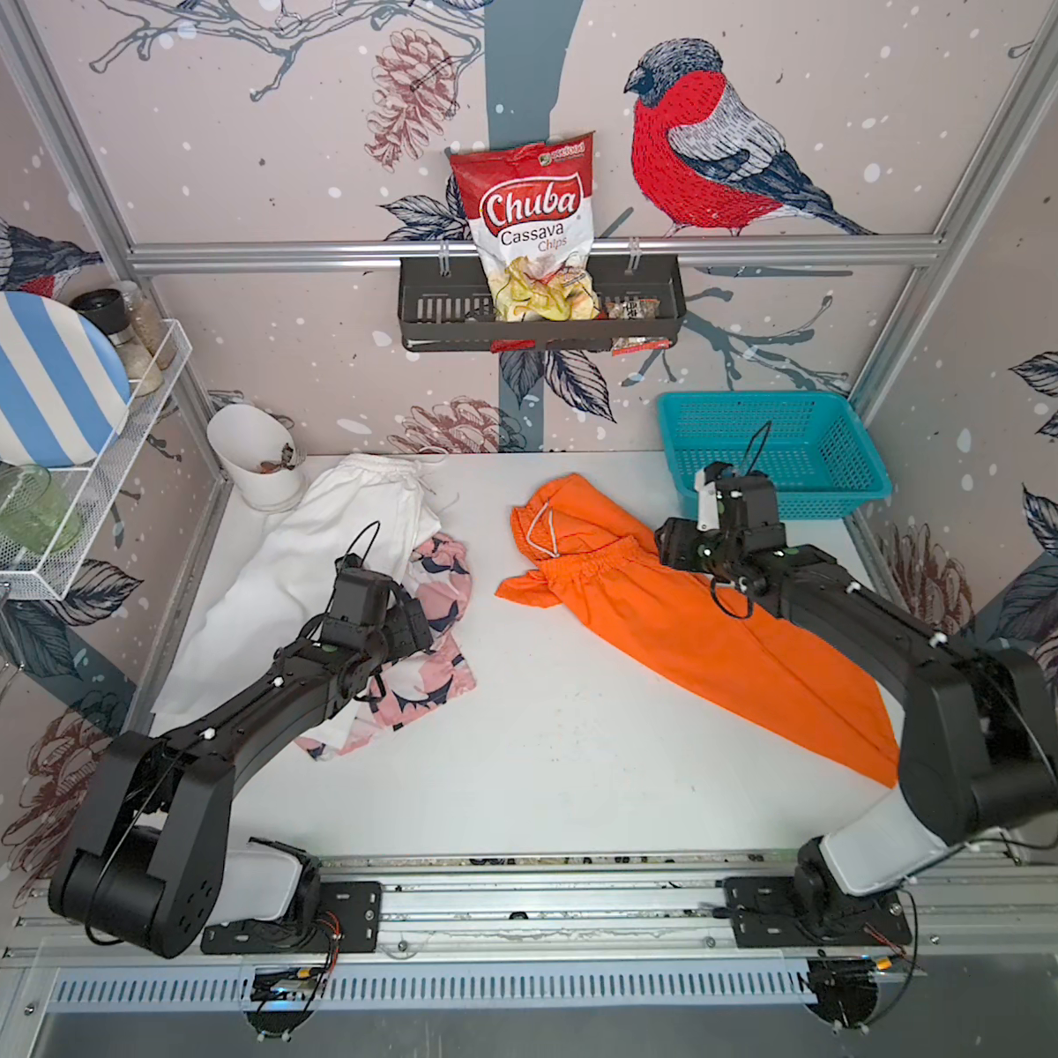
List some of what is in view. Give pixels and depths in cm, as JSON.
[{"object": "green glass bowl", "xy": [23, 501], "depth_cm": 70.4}, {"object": "dark lid spice jar", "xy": [110, 309], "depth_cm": 80.4}, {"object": "red Chuba chips bag", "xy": [528, 207], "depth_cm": 81.0}, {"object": "small snack packet", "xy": [620, 308], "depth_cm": 92.4}, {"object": "blue white striped plate", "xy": [26, 378], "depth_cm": 73.7}, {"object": "white ceramic cup", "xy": [251, 444], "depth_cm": 111.6}]
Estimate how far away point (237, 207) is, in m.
0.912
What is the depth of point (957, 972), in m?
0.711
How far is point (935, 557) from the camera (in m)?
1.005
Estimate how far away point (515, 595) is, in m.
1.037
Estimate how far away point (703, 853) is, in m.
0.818
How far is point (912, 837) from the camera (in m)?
0.526
